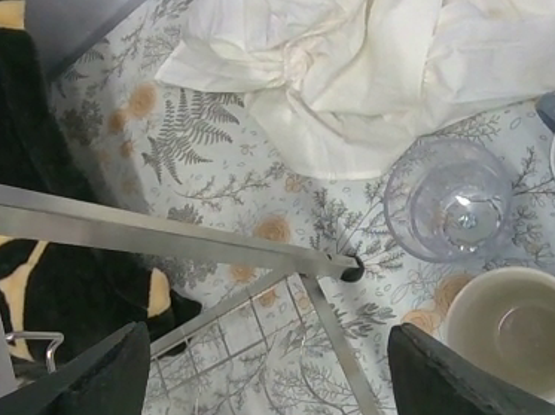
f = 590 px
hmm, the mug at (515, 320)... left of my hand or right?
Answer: That's right.
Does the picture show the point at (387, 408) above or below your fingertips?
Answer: In the picture, the point at (387, 408) is below the fingertips.
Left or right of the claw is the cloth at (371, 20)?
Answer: I'm going with right.
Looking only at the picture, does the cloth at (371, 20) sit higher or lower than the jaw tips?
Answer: The cloth at (371, 20) is higher in the picture.
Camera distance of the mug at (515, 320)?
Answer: About 41.7 cm from the camera.
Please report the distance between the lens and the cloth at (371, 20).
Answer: It's roughly 45.2 cm from the lens.
